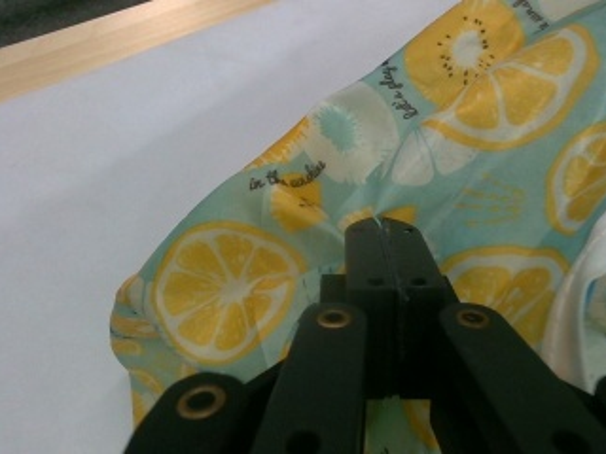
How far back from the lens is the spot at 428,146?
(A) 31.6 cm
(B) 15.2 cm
B
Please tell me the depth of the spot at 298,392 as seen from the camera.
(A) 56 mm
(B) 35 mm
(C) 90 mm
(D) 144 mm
A
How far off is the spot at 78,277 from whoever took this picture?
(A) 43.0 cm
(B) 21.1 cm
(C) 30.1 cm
C
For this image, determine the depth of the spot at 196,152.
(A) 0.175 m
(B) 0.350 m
B
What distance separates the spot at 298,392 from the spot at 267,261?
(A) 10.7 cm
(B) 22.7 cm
A
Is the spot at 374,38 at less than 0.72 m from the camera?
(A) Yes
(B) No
A
